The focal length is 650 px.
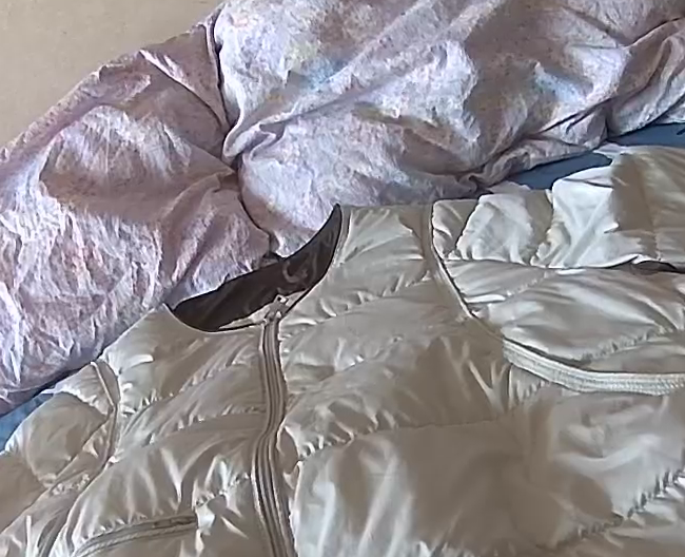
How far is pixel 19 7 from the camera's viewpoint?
73.9cm

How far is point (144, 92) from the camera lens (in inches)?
28.17

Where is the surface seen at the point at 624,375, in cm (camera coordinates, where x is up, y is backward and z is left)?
(-4.3, -29.5, -13.9)

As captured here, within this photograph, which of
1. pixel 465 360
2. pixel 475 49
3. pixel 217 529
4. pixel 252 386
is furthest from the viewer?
pixel 475 49

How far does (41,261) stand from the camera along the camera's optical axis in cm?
68.0

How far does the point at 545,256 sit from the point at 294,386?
20.1cm

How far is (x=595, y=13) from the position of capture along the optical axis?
2.096 ft

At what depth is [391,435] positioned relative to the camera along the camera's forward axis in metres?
0.31

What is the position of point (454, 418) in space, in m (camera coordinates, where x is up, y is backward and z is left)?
(-0.071, -0.325, -0.058)

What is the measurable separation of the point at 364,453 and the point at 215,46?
580 millimetres

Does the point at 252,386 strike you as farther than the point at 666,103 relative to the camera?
No

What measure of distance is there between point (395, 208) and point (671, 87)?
1.152 ft

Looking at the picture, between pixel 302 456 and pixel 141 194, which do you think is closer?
pixel 302 456

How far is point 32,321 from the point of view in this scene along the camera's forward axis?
2.218 ft

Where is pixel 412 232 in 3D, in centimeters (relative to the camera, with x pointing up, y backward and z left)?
(4.1, -57.3, -6.1)

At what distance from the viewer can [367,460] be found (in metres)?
0.30

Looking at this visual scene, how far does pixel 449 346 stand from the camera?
14.81 inches

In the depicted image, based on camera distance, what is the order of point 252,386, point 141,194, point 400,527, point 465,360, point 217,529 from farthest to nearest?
point 141,194, point 252,386, point 465,360, point 217,529, point 400,527

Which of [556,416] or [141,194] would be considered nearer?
[556,416]

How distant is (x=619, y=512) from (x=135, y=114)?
650 millimetres

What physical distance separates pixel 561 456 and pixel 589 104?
1.607 ft

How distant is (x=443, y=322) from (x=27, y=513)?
1.073 feet

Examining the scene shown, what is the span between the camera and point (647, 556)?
0.668 ft
